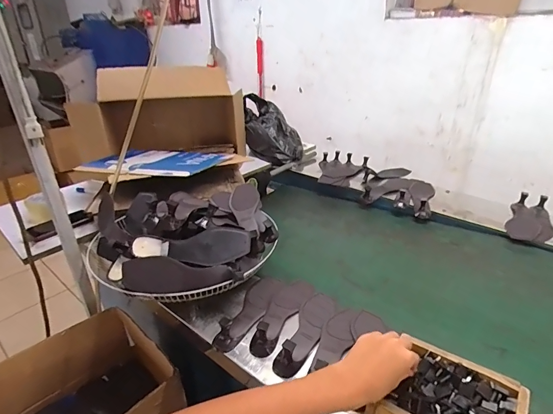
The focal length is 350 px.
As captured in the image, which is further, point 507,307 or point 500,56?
point 500,56

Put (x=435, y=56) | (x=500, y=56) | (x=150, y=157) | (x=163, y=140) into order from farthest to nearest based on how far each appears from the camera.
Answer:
(x=435, y=56), (x=500, y=56), (x=163, y=140), (x=150, y=157)

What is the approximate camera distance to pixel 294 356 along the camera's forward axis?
60.3cm

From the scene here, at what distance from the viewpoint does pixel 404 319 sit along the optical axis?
70.1cm

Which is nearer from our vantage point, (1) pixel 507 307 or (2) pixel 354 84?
(1) pixel 507 307

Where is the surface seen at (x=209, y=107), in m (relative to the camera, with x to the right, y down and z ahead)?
(-0.260, -0.384, 1.346)

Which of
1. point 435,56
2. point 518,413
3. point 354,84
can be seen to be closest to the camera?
point 518,413

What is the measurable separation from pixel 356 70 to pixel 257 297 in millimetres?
1761

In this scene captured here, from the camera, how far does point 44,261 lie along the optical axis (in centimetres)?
183.6

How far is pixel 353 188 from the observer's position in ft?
4.132

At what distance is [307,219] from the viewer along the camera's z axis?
1.127m

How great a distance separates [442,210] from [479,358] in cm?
55.7

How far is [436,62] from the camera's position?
70.91 inches

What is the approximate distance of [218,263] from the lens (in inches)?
27.42

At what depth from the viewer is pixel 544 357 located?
0.611 m

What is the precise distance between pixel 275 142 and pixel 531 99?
3.961 ft

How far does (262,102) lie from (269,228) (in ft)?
3.177

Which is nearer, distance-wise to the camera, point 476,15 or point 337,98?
point 476,15

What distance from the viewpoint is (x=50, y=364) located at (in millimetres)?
837

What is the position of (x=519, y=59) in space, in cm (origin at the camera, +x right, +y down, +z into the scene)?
(108.8, -66.2, 155.9)

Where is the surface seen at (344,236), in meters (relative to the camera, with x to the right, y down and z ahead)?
(0.204, 0.090, 1.043)

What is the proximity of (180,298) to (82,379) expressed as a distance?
46.3 centimetres

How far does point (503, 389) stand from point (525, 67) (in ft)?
5.237
